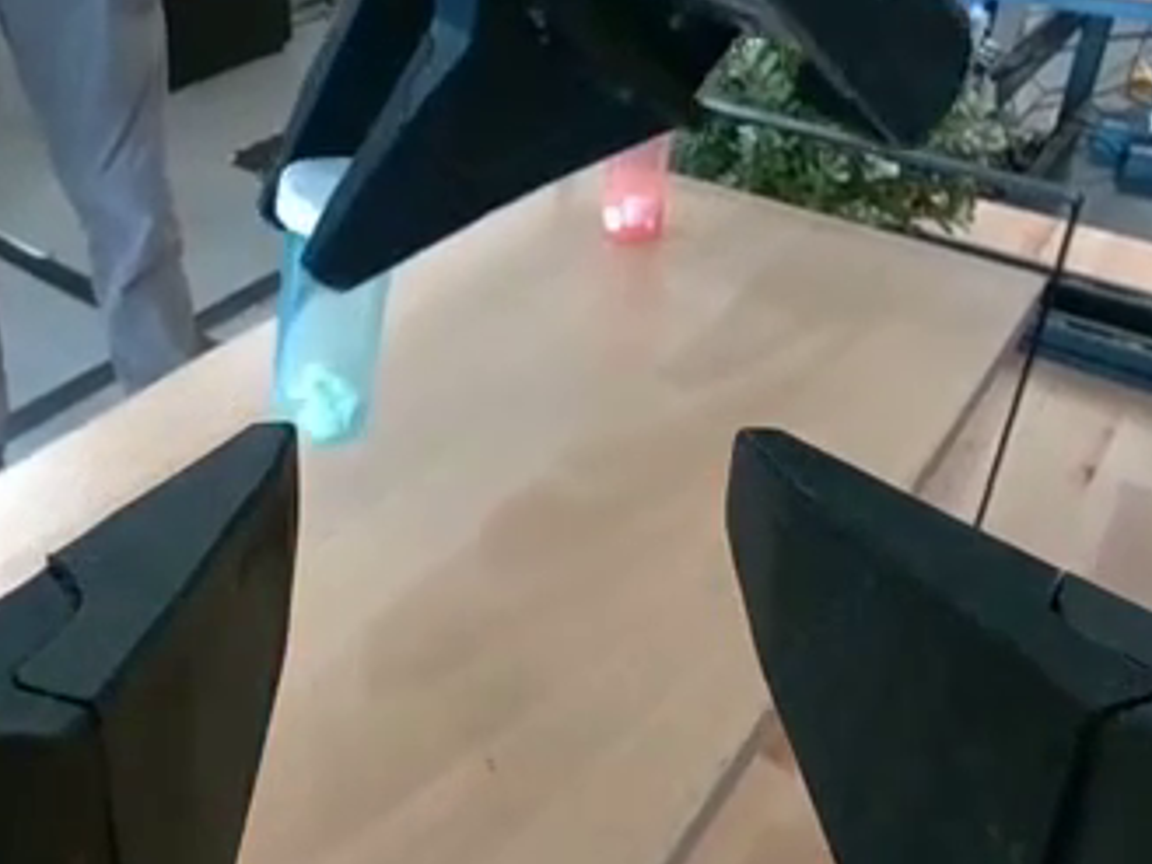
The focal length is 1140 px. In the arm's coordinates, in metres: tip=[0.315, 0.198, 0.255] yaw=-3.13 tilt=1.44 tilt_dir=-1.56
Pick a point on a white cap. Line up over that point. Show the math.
White cap: pixel (309, 176)
Spot straight below the gripper: below the image
Error right in the image ≈ -0.035 m
Error up in the image ≈ 0.126 m
Image right, in the arm's axes = (cos(yaw), sin(yaw)) = (cos(-3.13), sin(-3.13)) = (-1.000, -0.012)
Image up, in the arm's axes = (-sin(yaw), cos(yaw)) = (0.012, -1.000)
Move = error right × image right + error up × image up = -0.035 × (-1.000, -0.012) + 0.126 × (0.012, -1.000) = (0.037, -0.126) m
Target = tip + move = (0.315, 0.198) + (0.037, -0.126) = (0.352, 0.072) m
Distance to move = √(0.037² + (-0.126)²) = 0.131 m
Lined up to begin with (within 0.02 m)? 0.131 ≥ 0.02, so no
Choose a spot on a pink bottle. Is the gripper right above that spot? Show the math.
Pink bottle: pixel (646, 187)
Spot straight below the gripper: below the image
Error right in the image ≈ 0.067 m
Error up in the image ≈ 0.295 m
Image right, in the arm's axes = (cos(yaw), sin(yaw)) = (cos(-3.13), sin(-3.13)) = (-1.000, -0.012)
Image up, in the arm's axes = (-sin(yaw), cos(yaw)) = (0.012, -1.000)
Move = error right × image right + error up × image up = 0.067 × (-1.000, -0.012) + 0.295 × (0.012, -1.000) = (-0.063, -0.296) m
Target = tip + move = (0.315, 0.198) + (-0.063, -0.296) = (0.252, -0.098) m
Distance to move = √((-0.063)² + (-0.296)²) = 0.303 m
Lined up (within 0.02 m)? 0.303 ≥ 0.02, so no
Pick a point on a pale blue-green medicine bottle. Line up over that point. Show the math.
Pale blue-green medicine bottle: pixel (327, 316)
Spot straight below the gripper: below the image
Error right in the image ≈ -0.032 m
Error up in the image ≈ 0.114 m
Image right, in the arm's axes = (cos(yaw), sin(yaw)) = (cos(-3.13), sin(-3.13)) = (-1.000, -0.012)
Image up, in the arm's axes = (-sin(yaw), cos(yaw)) = (0.012, -1.000)
Move = error right × image right + error up × image up = -0.032 × (-1.000, -0.012) + 0.114 × (0.012, -1.000) = (0.033, -0.114) m
Target = tip + move = (0.315, 0.198) + (0.033, -0.114) = (0.348, 0.084) m
Distance to move = √(0.033² + (-0.114)²) = 0.119 m
Lined up to begin with (within 0.02 m)? 0.119 ≥ 0.02, so no
